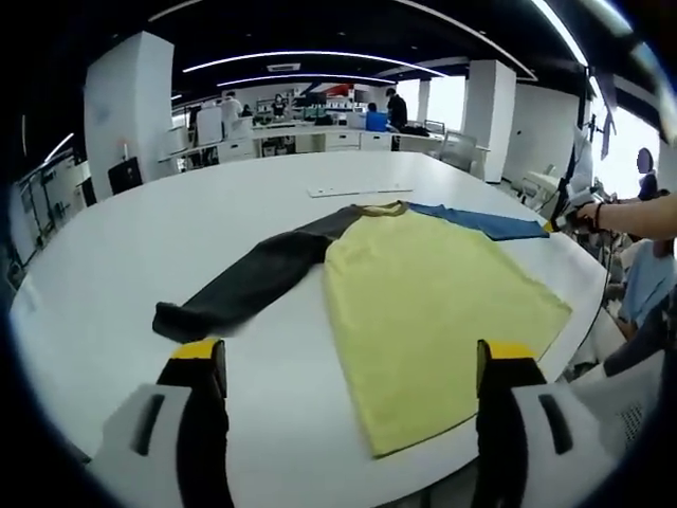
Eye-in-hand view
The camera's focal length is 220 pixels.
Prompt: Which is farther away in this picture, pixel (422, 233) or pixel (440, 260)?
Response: Farther: pixel (422, 233)

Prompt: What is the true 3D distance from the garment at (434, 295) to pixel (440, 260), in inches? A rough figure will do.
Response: Looks like 3 in.

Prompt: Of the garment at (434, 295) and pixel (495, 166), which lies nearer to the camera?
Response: The garment at (434, 295), by the look of it.

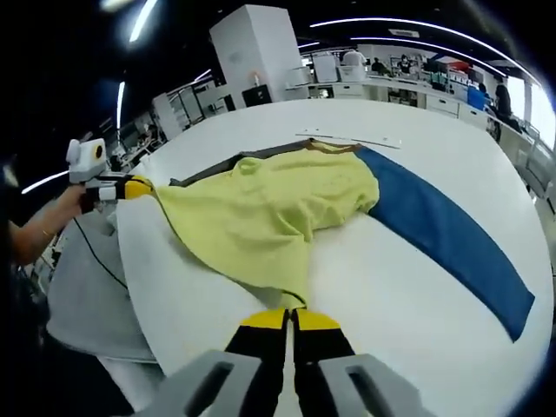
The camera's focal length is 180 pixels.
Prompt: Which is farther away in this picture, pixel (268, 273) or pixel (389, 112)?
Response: Farther: pixel (389, 112)

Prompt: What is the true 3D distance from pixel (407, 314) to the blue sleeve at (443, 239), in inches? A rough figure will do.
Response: Looks like 4 in.

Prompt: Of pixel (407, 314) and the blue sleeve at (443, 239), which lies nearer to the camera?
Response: Pixel (407, 314), by the look of it.

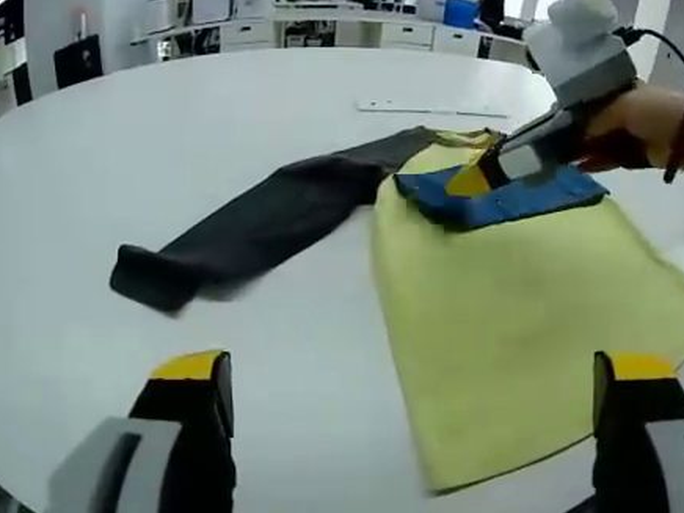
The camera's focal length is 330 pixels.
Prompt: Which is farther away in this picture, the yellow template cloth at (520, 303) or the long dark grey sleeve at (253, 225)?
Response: Farther: the long dark grey sleeve

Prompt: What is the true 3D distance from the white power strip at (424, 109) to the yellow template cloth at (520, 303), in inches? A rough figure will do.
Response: Looks like 17 in.

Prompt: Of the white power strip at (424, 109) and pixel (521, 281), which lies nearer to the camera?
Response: Pixel (521, 281), by the look of it.

